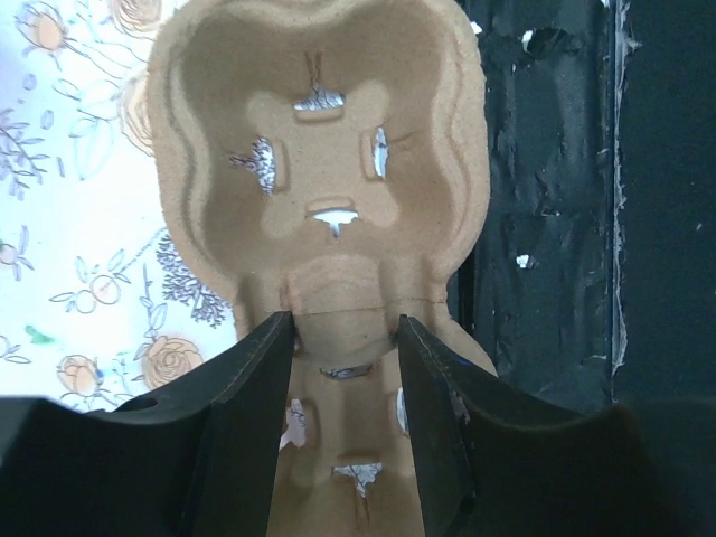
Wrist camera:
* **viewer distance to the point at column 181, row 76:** 125 millimetres
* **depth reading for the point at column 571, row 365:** 194 millimetres
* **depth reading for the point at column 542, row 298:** 192 millimetres
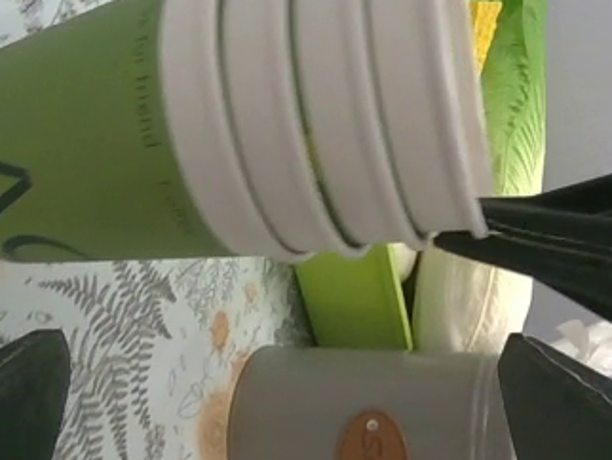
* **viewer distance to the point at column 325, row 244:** 190 millimetres
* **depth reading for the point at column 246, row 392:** 427 millimetres
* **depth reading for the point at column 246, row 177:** 177 millimetres
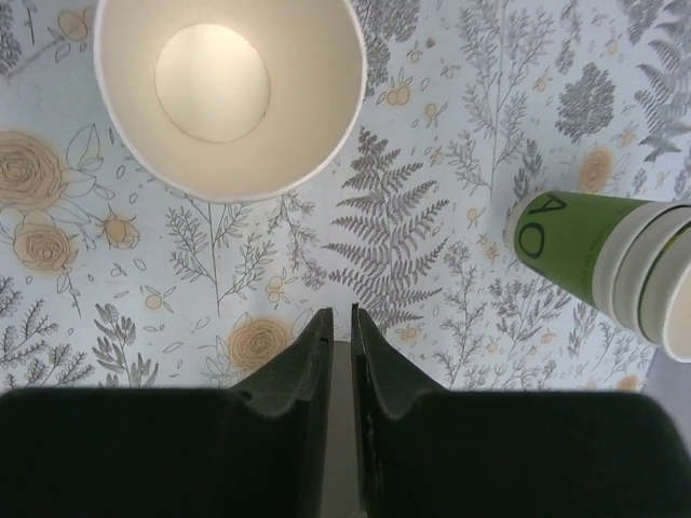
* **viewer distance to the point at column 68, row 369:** 257 millimetres
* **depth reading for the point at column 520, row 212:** 335 millimetres
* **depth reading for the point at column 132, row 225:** 243 millimetres
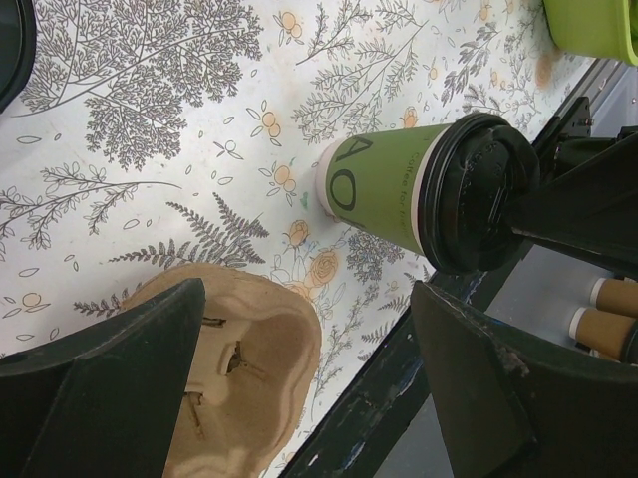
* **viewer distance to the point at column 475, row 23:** 352 millimetres
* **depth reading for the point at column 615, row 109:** 610 millimetres
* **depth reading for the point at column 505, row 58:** 394 millimetres
